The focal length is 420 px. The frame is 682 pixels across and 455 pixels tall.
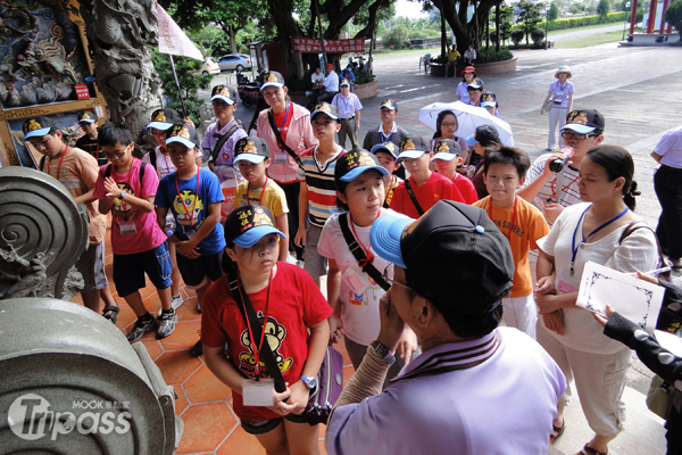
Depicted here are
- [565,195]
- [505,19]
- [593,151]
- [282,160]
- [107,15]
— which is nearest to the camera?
[593,151]

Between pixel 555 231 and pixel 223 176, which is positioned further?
pixel 223 176

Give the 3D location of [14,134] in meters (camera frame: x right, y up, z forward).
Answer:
(-6.60, 1.87, 8.42)

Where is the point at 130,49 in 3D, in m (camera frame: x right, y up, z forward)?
(-3.41, 2.88, 6.74)

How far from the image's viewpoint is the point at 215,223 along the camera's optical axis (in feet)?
11.2

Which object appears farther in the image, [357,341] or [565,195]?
[565,195]

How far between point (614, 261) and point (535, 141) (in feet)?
28.6

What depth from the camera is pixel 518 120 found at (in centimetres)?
1202

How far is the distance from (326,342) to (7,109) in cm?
937

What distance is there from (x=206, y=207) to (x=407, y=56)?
38588 mm

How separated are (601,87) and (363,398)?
60.4 feet

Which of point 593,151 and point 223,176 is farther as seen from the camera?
point 223,176

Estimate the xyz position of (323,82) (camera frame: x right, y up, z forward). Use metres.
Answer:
(-0.62, 5.09, 14.63)

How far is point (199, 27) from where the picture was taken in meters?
17.0

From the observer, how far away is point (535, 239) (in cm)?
267

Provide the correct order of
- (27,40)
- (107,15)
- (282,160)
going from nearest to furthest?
(282,160), (107,15), (27,40)

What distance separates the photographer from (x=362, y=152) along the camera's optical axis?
95.1 inches

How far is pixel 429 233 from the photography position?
107 centimetres

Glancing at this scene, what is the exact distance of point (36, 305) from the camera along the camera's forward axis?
1141 mm

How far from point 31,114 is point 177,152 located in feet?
23.8

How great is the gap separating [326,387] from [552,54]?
1292 inches

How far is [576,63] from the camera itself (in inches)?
912

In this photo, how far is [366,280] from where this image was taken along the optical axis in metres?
2.36
